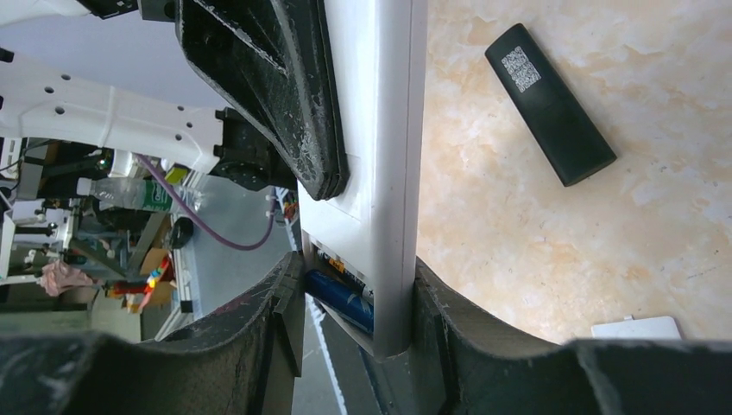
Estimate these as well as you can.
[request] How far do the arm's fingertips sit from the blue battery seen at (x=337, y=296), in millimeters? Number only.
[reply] 28
